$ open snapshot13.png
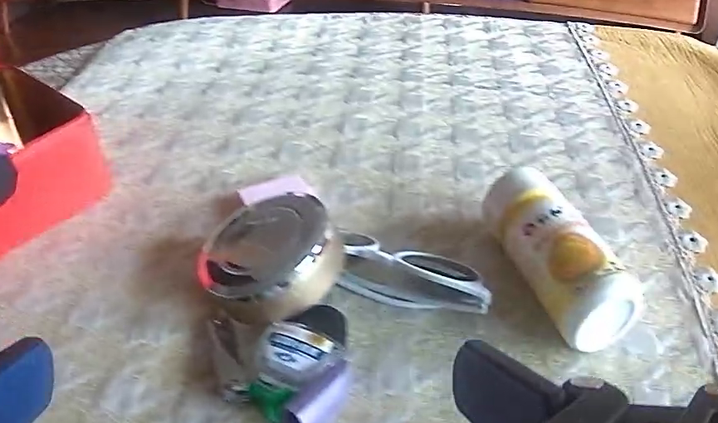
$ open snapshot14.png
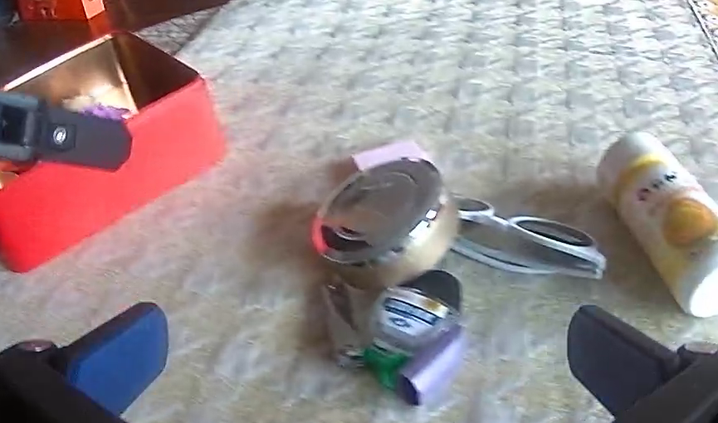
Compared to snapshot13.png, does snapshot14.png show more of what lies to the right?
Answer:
no
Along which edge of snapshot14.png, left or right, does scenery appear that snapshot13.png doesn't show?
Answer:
left
